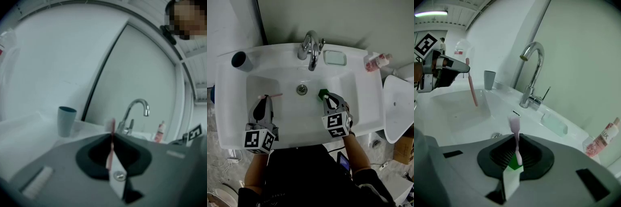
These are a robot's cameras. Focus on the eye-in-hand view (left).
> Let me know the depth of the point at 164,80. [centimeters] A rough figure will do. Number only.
68
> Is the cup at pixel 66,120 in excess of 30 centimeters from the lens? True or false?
False
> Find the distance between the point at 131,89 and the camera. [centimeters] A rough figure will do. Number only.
56
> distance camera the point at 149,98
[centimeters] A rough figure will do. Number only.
61
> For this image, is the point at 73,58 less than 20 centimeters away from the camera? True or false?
False
